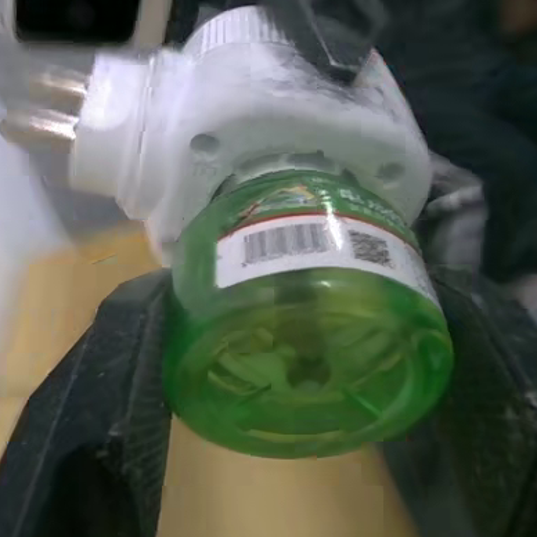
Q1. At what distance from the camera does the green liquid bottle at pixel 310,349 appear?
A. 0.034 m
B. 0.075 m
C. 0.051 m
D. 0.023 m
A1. B

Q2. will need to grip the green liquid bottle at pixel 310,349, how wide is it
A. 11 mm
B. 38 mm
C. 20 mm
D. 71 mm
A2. B

